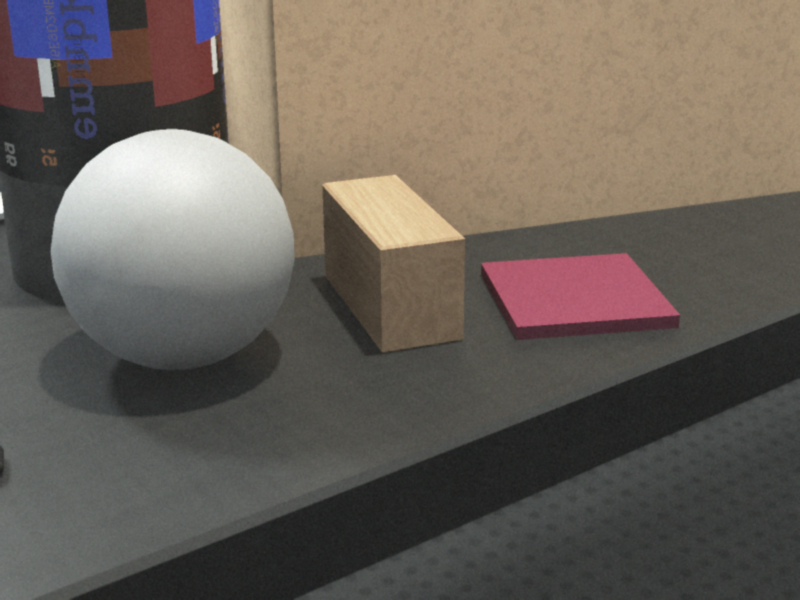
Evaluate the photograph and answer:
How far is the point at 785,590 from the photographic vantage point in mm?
1338

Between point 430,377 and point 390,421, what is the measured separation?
0.088ft

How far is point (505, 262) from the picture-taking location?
0.407 meters

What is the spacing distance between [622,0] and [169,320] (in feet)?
0.686

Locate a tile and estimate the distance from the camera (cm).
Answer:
(577,296), 38.1 cm

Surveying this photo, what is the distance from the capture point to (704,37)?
443mm

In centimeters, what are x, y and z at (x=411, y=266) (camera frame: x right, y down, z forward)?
(0.3, -1.0, 34.7)

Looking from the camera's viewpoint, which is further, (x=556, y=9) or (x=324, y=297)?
(x=556, y=9)

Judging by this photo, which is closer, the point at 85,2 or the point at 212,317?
the point at 212,317

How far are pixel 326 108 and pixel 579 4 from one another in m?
0.096

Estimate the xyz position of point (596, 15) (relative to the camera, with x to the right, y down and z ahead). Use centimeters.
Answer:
(6.9, -10.0, 42.6)

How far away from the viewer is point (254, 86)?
43.2cm

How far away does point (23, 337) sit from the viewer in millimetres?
368

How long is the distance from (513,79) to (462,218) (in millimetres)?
53

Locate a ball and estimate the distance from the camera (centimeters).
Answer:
[172, 249], 30.8 centimeters

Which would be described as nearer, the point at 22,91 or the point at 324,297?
the point at 22,91

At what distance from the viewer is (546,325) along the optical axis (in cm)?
36.3

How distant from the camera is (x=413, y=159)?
1.392ft

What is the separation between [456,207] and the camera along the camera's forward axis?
0.437 metres
